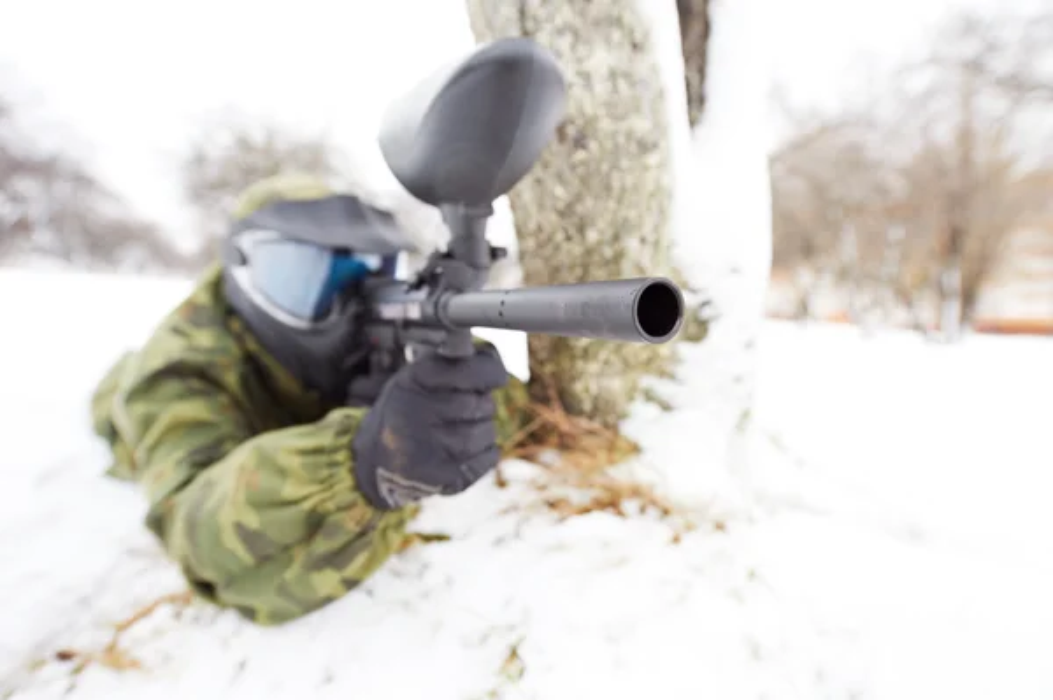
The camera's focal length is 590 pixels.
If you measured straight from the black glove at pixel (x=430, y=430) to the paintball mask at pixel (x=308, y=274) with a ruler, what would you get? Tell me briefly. Straight line: 10.9 in.
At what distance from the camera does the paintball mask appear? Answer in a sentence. It's about 25.9 in away.
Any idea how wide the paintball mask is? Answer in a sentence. It measures about 7.9 in.
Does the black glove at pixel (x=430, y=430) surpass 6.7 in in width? no
